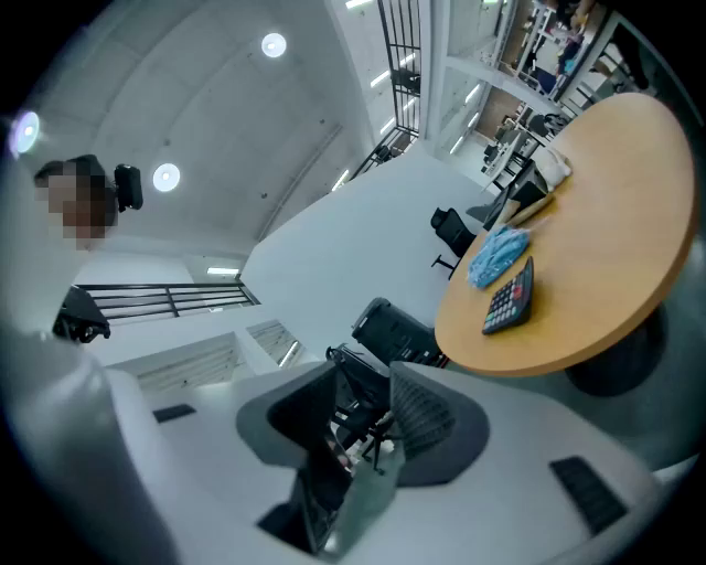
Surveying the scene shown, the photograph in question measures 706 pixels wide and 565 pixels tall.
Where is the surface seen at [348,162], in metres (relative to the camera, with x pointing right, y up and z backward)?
(-0.279, 4.473, -5.528)

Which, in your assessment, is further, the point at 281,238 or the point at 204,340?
the point at 281,238

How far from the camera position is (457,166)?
396.9 cm

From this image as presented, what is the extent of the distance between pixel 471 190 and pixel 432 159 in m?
0.844

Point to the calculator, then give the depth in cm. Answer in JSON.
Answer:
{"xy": [506, 299], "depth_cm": 27.4}

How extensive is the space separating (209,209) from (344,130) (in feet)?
15.533

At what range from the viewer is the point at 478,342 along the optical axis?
0.323 m

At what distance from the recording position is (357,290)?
234.6 centimetres

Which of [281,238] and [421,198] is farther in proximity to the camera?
[281,238]

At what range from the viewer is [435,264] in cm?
216.1

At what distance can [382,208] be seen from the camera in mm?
2403

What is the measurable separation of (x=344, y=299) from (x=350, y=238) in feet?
2.970

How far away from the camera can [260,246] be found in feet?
9.469

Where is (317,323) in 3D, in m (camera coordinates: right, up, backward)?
(-0.575, -0.641, -2.433)

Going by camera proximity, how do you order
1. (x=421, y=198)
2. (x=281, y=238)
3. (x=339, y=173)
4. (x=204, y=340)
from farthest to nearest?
(x=339, y=173)
(x=281, y=238)
(x=421, y=198)
(x=204, y=340)

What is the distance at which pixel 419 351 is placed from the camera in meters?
1.632

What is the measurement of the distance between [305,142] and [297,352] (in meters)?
5.394

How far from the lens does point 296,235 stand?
2.693 metres
